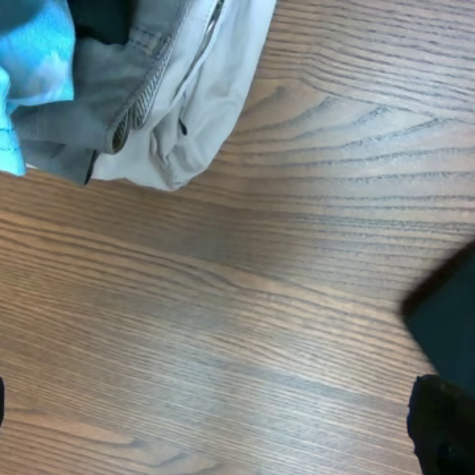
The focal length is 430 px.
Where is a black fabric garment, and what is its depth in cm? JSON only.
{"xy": [103, 24], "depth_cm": 16.9}
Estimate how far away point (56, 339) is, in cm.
33.4
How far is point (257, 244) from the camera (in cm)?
29.1
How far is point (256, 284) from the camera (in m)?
0.298
